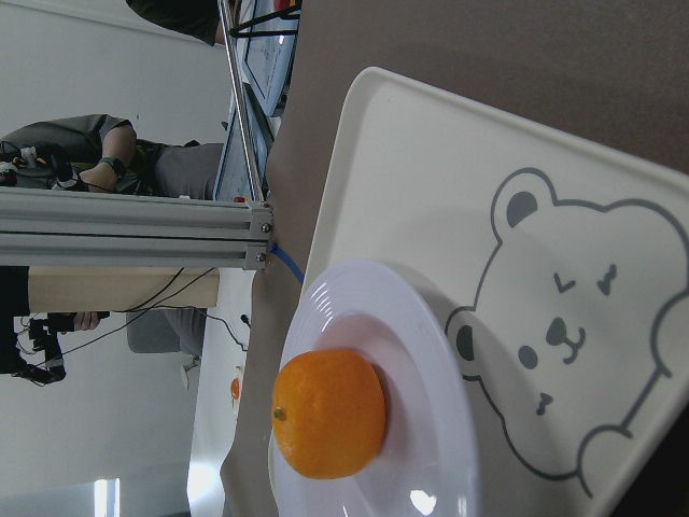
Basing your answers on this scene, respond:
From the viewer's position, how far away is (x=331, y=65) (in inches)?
15.37

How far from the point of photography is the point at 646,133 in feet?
0.540

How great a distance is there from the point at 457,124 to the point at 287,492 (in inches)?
11.41

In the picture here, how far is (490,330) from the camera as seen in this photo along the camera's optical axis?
0.226 metres

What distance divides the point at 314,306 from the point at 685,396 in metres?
0.237

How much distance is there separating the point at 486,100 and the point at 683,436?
0.156 metres

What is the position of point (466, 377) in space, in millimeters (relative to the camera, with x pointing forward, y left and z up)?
(240, -59, -58)

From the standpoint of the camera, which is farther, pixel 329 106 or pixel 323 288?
pixel 329 106

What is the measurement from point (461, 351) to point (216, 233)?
1.052 feet

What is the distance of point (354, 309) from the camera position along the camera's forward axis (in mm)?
301

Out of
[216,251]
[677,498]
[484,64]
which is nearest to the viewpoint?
[677,498]

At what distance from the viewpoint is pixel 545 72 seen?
7.96 inches

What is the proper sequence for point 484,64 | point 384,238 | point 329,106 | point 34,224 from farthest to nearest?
point 34,224
point 329,106
point 384,238
point 484,64

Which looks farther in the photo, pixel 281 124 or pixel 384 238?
pixel 281 124

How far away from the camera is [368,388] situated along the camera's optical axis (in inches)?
10.69

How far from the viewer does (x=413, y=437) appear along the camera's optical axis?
25.3 centimetres

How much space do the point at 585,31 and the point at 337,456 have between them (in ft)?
0.735

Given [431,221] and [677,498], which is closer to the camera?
[677,498]

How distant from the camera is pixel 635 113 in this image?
0.168m

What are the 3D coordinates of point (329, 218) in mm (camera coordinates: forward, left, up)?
(371, 11, 29)

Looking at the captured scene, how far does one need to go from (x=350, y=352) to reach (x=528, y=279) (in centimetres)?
12.2

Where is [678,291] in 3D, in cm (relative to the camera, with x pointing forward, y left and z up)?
(15.2, -10.3, -1.1)

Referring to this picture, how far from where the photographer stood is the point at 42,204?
430 millimetres
